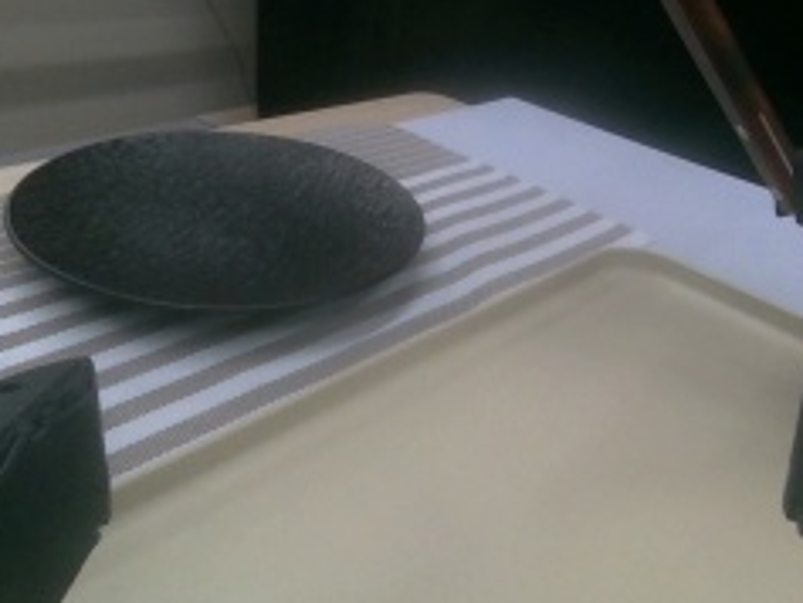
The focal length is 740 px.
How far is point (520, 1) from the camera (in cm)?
117.6
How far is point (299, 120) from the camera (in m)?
0.616
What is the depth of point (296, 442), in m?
0.265
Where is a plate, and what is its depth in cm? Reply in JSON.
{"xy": [184, 218], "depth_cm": 38.8}
